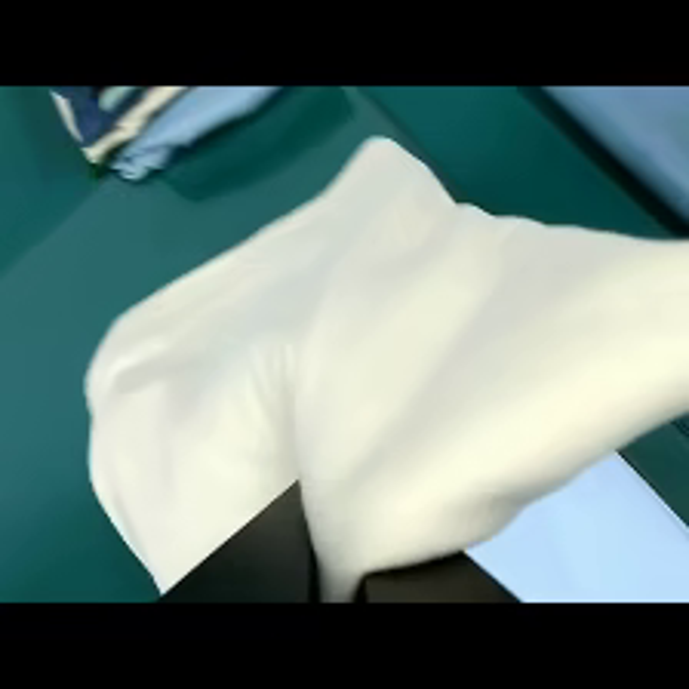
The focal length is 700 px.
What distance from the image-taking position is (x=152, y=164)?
557 millimetres

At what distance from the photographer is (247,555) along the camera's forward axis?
12.3 centimetres

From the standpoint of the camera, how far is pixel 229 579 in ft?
0.366

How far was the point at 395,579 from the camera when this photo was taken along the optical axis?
0.116 metres
